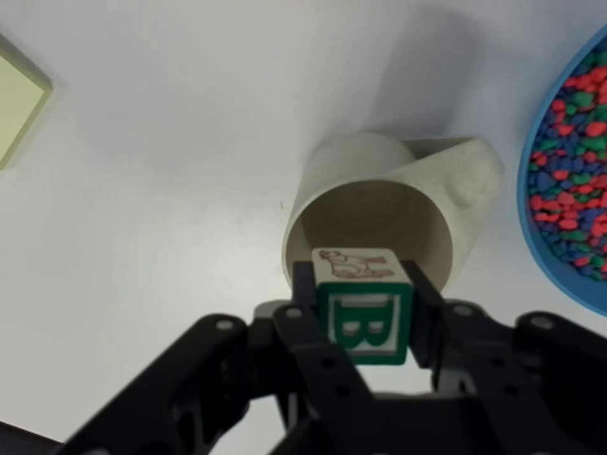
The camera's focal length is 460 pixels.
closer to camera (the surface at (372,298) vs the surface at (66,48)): the surface at (372,298)
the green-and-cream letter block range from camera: 150 millimeters
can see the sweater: nope
